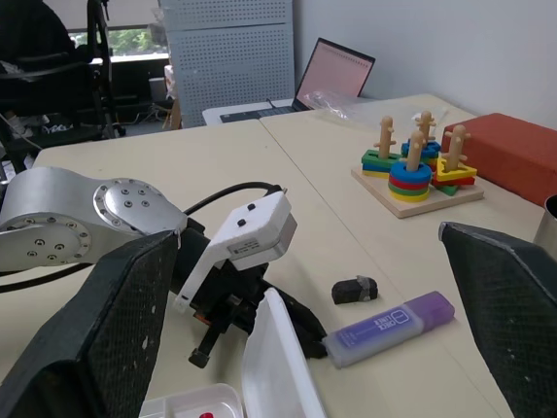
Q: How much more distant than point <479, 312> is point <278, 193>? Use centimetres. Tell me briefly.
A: 17.5 centimeters.
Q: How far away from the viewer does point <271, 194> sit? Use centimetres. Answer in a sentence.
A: I'd say 26.3 centimeters.
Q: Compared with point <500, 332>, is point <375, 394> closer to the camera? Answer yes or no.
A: no
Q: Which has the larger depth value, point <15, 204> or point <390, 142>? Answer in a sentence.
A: Point <390, 142> is further away.
